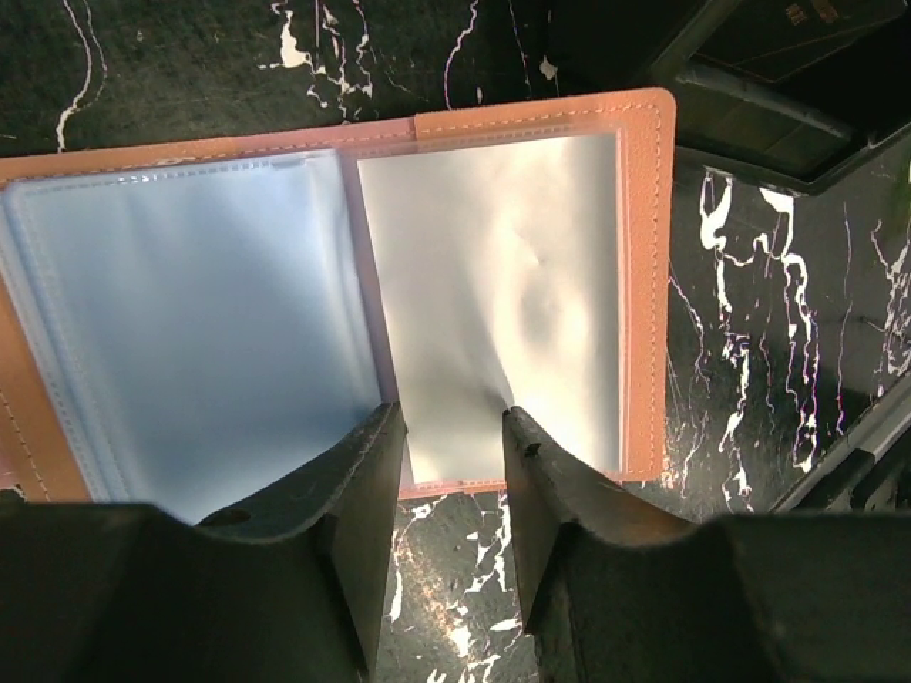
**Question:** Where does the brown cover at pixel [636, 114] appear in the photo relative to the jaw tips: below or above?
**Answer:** above

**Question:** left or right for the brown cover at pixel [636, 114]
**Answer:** right

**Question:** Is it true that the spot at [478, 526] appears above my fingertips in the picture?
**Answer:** no

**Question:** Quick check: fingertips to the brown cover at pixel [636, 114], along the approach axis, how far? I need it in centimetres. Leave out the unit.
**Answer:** 3.6

